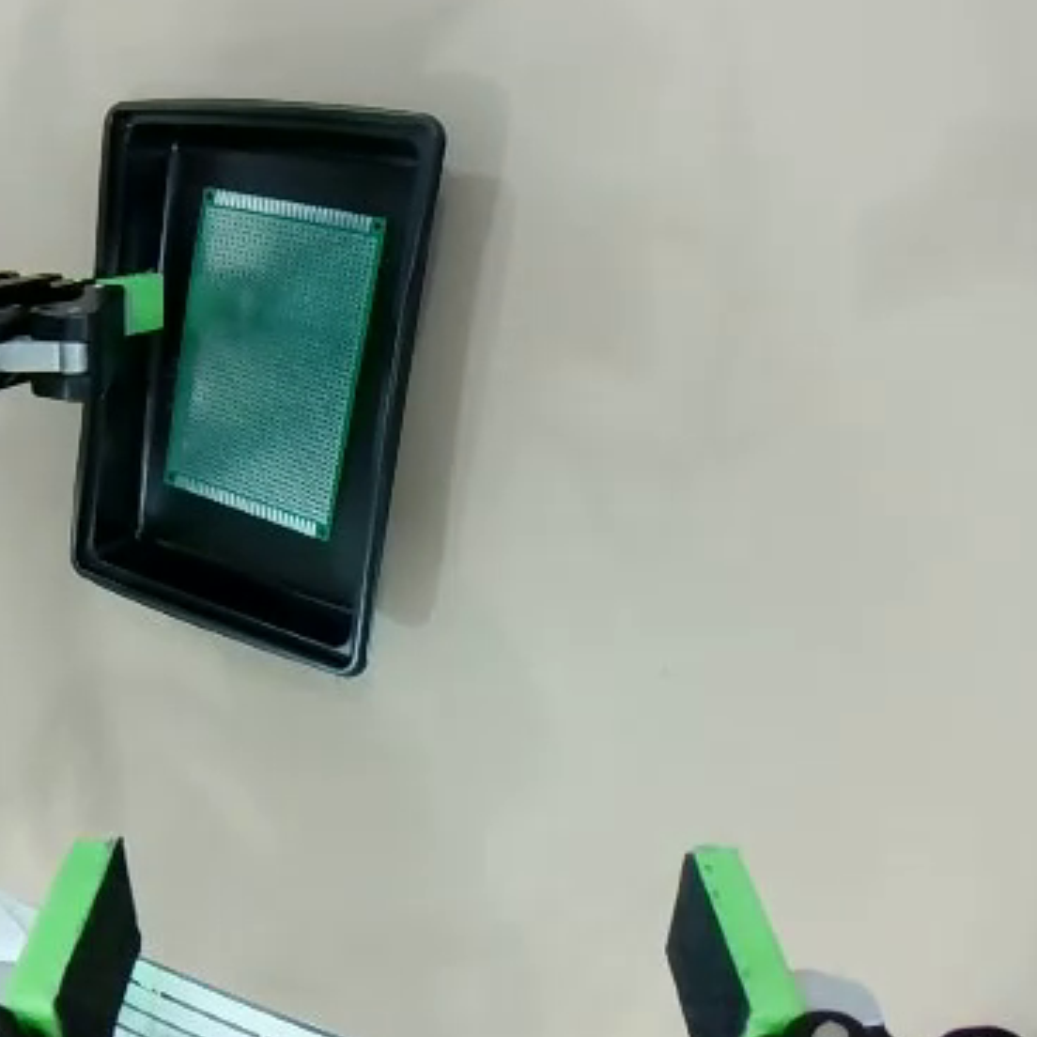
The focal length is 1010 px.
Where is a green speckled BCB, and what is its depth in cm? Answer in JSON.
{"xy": [269, 359], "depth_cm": 36.1}
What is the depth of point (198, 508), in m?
0.398
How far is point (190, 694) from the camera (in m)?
0.435
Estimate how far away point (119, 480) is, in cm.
39.0
